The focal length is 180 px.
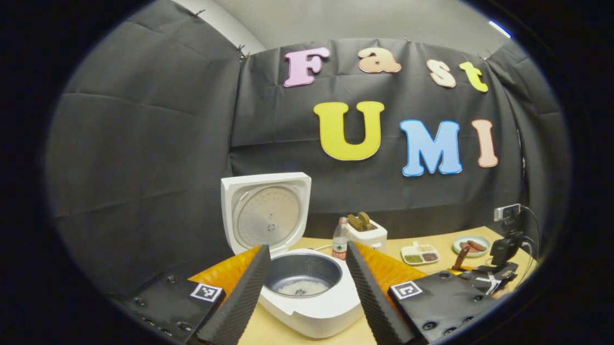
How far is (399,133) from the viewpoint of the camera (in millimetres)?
814

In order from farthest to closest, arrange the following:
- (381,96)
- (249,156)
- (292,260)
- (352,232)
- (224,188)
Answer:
(249,156)
(381,96)
(352,232)
(292,260)
(224,188)

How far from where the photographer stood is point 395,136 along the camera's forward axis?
0.819 meters

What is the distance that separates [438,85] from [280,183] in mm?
1118

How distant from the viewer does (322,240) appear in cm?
90.3

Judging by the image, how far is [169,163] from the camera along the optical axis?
1.988 feet

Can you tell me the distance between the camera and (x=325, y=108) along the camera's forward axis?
90.9 cm

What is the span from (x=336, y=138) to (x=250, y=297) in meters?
0.884

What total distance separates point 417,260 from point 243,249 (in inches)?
27.30

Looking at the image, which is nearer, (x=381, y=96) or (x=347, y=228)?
(x=347, y=228)

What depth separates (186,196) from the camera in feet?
2.281

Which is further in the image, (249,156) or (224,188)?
(249,156)

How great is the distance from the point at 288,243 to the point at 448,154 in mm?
942

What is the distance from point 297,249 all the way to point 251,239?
184 mm

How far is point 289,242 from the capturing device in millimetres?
563

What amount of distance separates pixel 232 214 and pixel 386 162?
0.753m

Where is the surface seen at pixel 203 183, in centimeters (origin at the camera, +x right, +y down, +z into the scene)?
(-54.8, 7.0, 81.6)

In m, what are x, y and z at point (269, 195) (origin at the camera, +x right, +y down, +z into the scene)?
(-0.102, 0.071, 0.466)

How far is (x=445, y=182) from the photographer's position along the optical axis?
0.744m

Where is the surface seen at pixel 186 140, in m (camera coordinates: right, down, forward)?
(-0.591, -0.177, 0.706)

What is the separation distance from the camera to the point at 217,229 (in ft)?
2.861

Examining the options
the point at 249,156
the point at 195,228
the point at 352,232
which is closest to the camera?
the point at 352,232
